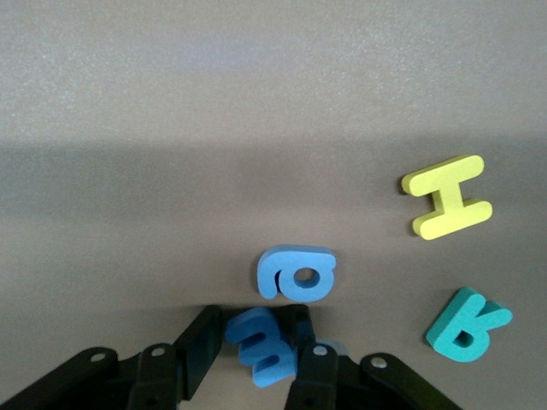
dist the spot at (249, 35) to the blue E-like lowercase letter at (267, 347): 13.0 cm.
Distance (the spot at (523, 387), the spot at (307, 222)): 14.6 cm.
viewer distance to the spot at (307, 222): 14.3 cm.
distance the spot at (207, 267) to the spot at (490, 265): 13.0 cm.
